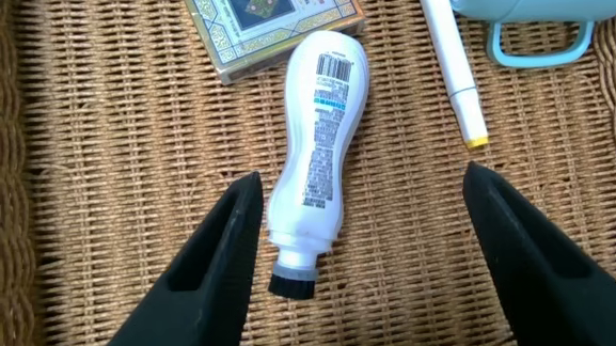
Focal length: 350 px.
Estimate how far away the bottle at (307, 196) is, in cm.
19.6
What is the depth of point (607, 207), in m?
0.24
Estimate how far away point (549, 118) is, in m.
0.24
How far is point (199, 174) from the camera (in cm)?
21.7
